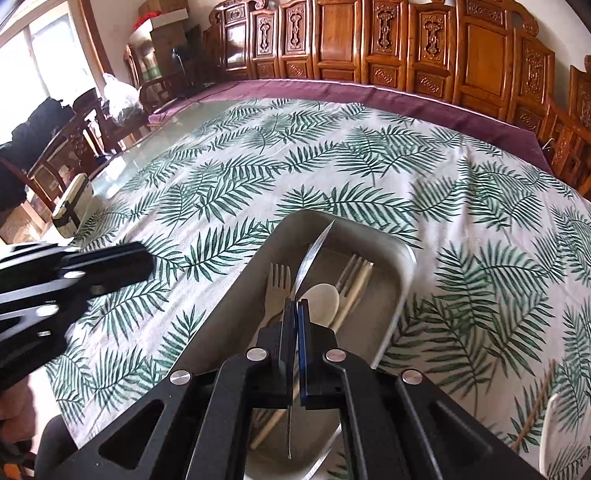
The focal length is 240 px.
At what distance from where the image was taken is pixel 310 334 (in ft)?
0.302

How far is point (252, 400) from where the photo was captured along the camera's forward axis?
64 millimetres

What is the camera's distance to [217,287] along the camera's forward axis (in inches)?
9.72

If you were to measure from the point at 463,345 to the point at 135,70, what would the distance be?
6.684ft

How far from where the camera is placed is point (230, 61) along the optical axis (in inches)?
50.16

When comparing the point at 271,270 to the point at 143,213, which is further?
the point at 143,213

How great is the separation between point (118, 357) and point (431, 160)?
52.0 centimetres

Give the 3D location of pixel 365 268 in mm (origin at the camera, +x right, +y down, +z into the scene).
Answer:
(62, 25, 211)

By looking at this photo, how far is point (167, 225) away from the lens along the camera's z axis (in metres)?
0.325

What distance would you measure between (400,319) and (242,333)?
0.144m

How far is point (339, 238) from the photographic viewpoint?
0.222 m

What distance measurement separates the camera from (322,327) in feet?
0.323

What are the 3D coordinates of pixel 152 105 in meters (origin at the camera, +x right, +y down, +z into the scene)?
(-0.943, -0.899, 1.226)

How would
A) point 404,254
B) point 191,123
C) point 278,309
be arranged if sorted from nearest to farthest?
point 404,254, point 278,309, point 191,123

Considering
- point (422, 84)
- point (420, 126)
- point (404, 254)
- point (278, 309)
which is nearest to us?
point (404, 254)

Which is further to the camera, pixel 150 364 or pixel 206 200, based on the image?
pixel 206 200

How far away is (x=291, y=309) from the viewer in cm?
11.2

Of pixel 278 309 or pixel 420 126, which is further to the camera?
pixel 420 126

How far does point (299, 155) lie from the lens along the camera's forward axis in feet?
1.258

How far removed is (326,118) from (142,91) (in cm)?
141.9

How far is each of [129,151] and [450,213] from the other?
0.820 meters

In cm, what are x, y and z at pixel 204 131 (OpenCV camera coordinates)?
(-22.4, -27.0, 53.1)

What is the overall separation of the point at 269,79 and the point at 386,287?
1411 mm
